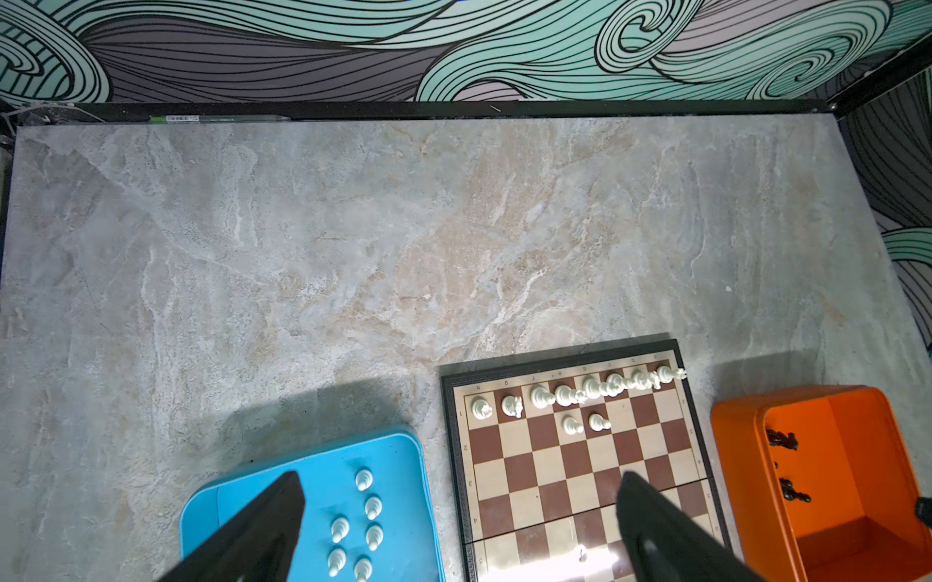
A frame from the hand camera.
[request] which direction does the white pawn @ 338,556 need to be dragged to reach the board @ 535,477, right or left?
1) right
2) left
[reply] 1) right
[request] Straight-line distance from the fingertips of the gripper to the blue tray @ 390,453: greater than 16cm?
1) No
2) Yes
[reply] 2) Yes
[request] To put the blue tray @ 390,453 at the white pawn, which way in the frame must it move? Pick up or down.
1) up
2) down
[reply] 2) down
[request] Does forward motion of 23cm put the gripper's fingertips on the far side of the point level with the white pawn?
1) Yes
2) No
[reply] 1) Yes
